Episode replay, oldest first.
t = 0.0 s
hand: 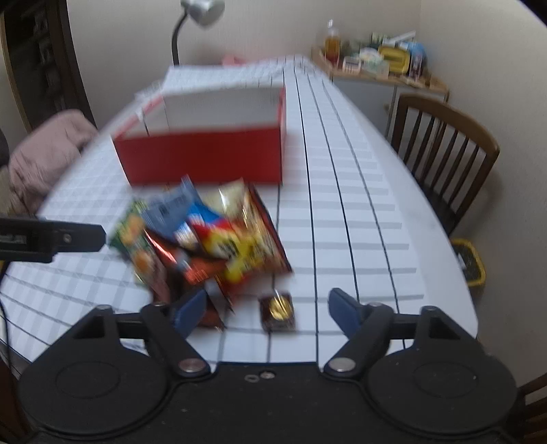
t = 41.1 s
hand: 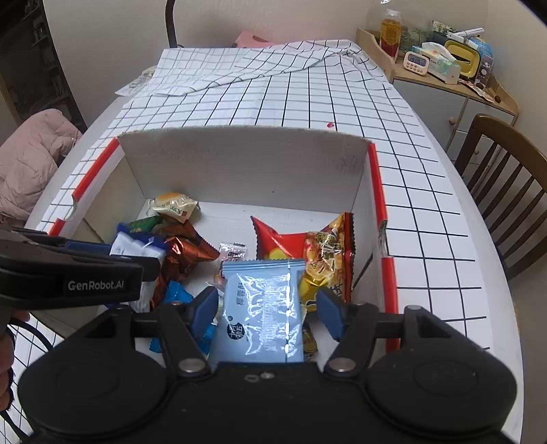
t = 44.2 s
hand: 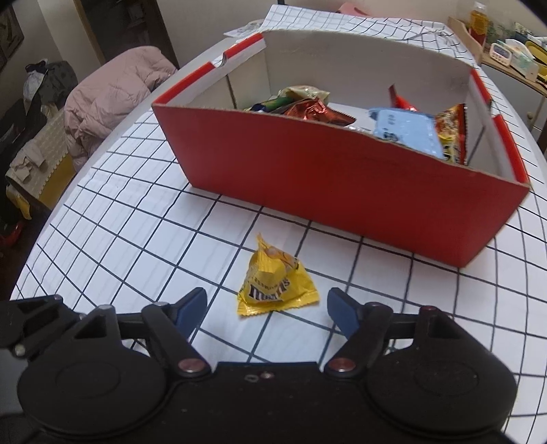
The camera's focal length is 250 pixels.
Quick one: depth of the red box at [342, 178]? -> around 15.4 cm
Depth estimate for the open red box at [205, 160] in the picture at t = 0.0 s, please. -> around 36.9 cm
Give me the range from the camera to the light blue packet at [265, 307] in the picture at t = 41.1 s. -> around 15.9 cm
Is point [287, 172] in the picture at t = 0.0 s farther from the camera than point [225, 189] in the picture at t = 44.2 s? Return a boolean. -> true
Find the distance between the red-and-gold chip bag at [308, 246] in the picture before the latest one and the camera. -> around 20.3 cm
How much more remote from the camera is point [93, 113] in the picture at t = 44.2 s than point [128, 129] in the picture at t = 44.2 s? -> around 35.8 cm
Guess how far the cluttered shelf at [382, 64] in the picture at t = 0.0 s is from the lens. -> around 81.7 cm
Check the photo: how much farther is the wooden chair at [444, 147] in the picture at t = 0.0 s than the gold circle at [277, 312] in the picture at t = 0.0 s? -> around 57.3 cm
